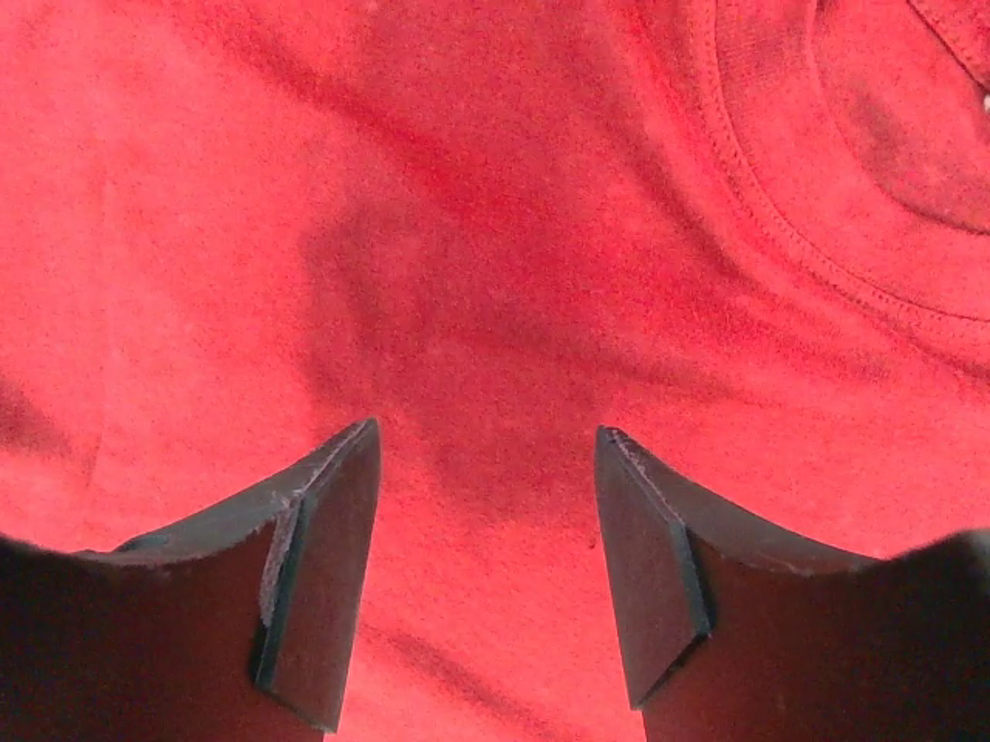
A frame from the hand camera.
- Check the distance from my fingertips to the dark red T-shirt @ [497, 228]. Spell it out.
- five centimetres
